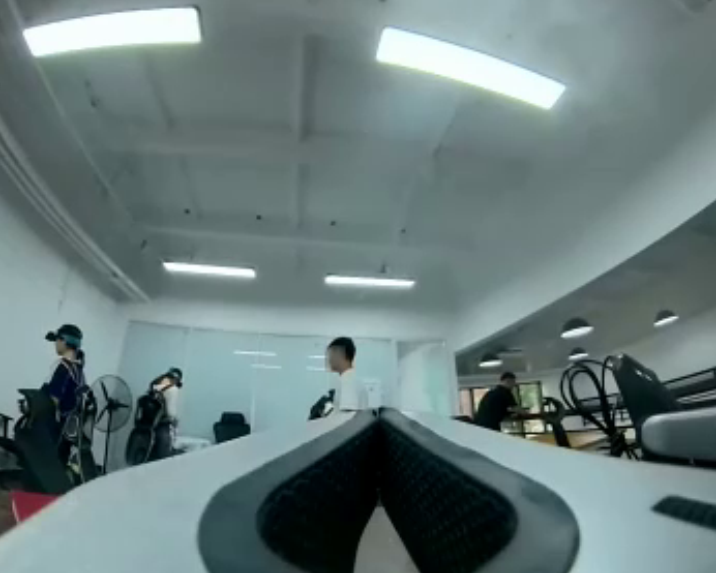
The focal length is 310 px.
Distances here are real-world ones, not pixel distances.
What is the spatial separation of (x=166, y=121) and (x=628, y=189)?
470.3 centimetres

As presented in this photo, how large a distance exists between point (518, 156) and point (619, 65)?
1.505 m

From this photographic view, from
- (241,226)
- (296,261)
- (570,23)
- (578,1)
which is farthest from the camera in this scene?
(296,261)

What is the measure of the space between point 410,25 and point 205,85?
1.937m

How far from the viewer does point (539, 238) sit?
3.508 m

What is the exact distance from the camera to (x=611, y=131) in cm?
251.5

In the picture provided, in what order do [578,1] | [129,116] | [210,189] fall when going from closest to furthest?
[578,1]
[129,116]
[210,189]

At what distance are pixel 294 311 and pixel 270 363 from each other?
36.34 inches

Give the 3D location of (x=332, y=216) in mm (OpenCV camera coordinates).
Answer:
(-372, -1006, 4386)

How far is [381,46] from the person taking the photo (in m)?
1.368

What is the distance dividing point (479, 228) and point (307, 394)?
3703mm

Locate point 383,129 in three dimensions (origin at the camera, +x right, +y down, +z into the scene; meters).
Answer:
(0.272, -1.662, 3.051)

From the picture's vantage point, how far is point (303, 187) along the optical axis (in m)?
3.810

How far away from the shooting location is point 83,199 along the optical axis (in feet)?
10.513

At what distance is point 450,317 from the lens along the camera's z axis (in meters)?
5.500

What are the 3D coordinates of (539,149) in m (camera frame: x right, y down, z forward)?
(2.143, -1.584, 3.166)

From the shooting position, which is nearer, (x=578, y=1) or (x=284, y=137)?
(x=578, y=1)

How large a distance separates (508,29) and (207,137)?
307.0 cm

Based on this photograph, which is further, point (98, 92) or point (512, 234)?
point (512, 234)

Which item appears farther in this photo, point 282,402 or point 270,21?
point 282,402

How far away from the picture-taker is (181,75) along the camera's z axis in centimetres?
230.6

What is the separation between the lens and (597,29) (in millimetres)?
1737

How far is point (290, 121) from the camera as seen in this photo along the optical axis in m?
2.923
